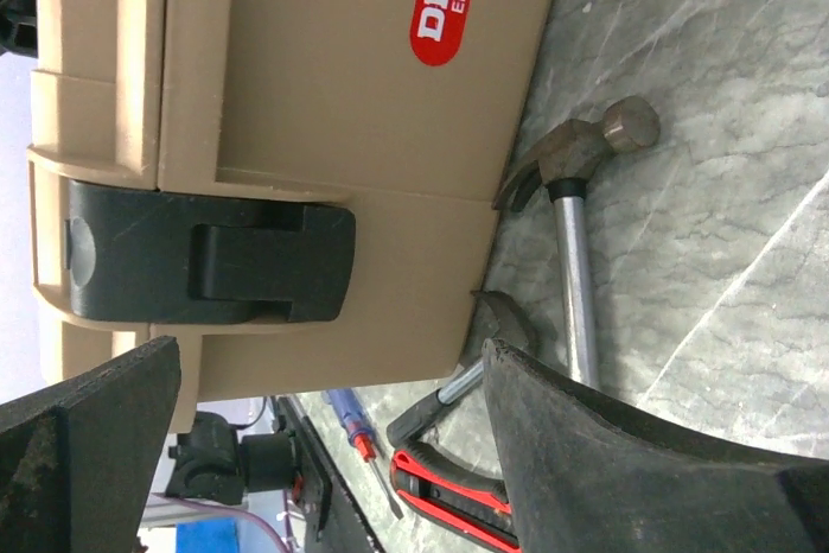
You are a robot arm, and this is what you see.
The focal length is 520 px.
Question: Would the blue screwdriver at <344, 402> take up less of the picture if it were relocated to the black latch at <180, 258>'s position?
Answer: no

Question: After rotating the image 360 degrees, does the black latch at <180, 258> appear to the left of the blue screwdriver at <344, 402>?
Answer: yes

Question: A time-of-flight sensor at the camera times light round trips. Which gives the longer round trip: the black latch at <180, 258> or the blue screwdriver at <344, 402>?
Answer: the blue screwdriver

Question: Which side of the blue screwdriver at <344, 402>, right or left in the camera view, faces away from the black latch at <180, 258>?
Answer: right

